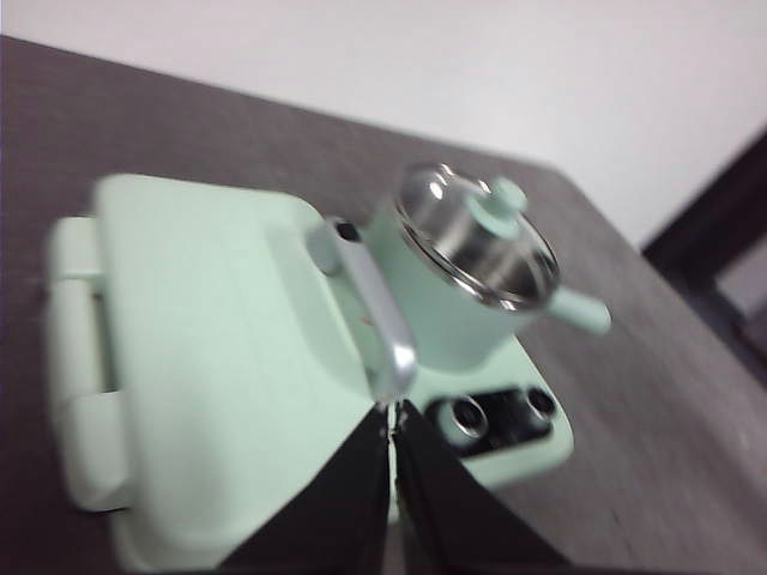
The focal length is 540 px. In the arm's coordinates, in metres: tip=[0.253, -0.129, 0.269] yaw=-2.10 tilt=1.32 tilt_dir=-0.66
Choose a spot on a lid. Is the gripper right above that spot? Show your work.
Lid: at (467, 227)
Where the gripper would land: below the image
Error right in the image ≈ 0.099 m
Error up in the image ≈ 0.276 m
Image right, in the arm's axes = (cos(yaw), sin(yaw)) = (cos(-2.10), sin(-2.10)) = (-0.505, -0.863)
Image up, in the arm's axes = (-sin(yaw), cos(yaw)) = (0.863, -0.505)
Move = error right * image right + error up * image up = 0.099 * (-0.505, -0.863) + 0.276 * (0.863, -0.505) = (0.188, -0.225) m
New position = tip + move = (0.253, -0.129) + (0.188, -0.225) = (0.441, -0.354) m
Length of the move = sqrt(0.188^2 + (-0.225)^2) = 0.293 m
Lined up (within 0.02 m)? 0.293 >= 0.02, so no
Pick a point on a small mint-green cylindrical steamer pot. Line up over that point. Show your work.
Small mint-green cylindrical steamer pot: at (446, 282)
Where the gripper would land: below the image
Error right in the image ≈ 0.085 m
Error up in the image ≈ 0.220 m
Image right, in the arm's axes = (cos(yaw), sin(yaw)) = (cos(-2.10), sin(-2.10)) = (-0.505, -0.863)
Image up, in the arm's axes = (-sin(yaw), cos(yaw)) = (0.863, -0.505)
Move = error right * image right + error up * image up = 0.085 * (-0.505, -0.863) + 0.220 * (0.863, -0.505) = (0.147, -0.184) m
New position = tip + move = (0.253, -0.129) + (0.147, -0.184) = (0.400, -0.313) m
Length of the move = sqrt(0.147^2 + (-0.184)^2) = 0.236 m
Lined up already (within 0.02 m)? 0.236 >= 0.02, so no
